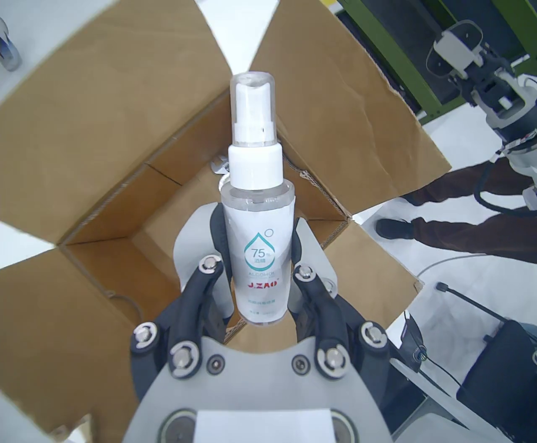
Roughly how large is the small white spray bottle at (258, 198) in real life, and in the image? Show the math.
Physical span ≈ 14.3 cm
Edge pixels: (240, 73), (276, 321)
Span in pixels = √((276 − 240)² + (321 − 73)²) = 251 px
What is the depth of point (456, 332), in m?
1.194
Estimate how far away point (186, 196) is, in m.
0.403
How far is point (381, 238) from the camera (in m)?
1.146
